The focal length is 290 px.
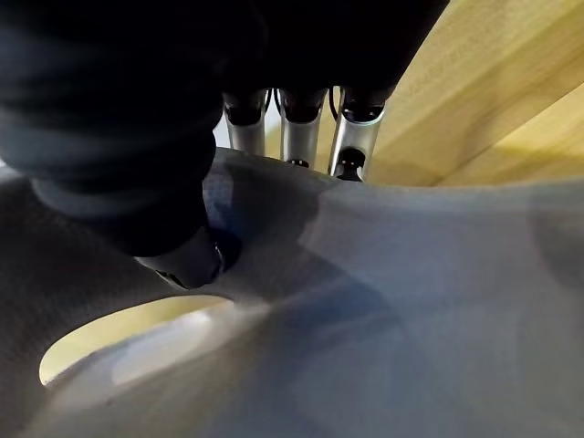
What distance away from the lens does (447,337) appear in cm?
9.7

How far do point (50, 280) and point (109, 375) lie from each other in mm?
40

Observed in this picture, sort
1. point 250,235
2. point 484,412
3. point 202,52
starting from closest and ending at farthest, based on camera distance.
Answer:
point 202,52 < point 484,412 < point 250,235

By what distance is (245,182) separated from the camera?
110mm

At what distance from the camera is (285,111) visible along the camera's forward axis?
0.421ft

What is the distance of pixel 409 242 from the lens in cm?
11.5

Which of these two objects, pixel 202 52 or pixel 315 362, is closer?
pixel 202 52

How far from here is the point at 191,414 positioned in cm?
8.9

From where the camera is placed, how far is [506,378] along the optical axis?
8.8 centimetres

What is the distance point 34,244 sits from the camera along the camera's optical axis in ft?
0.287

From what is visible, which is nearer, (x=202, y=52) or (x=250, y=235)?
(x=202, y=52)

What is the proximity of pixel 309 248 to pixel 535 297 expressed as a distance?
3.36 inches

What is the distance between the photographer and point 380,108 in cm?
10.8

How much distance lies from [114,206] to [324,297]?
7.9cm

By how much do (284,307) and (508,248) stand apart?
0.094 meters

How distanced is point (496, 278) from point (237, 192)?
104 mm

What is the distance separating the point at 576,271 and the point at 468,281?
0.156 feet

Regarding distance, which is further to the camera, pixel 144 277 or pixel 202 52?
pixel 144 277

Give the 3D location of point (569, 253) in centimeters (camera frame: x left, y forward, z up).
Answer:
(-12.0, 11.7, -0.8)

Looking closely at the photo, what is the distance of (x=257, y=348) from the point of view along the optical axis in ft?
0.342

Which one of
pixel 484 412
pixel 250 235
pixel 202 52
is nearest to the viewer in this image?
pixel 202 52

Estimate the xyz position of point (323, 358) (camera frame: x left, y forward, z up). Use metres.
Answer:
(-0.015, 0.096, -0.042)

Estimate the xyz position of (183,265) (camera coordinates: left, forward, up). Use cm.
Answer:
(2.9, 8.9, -1.0)
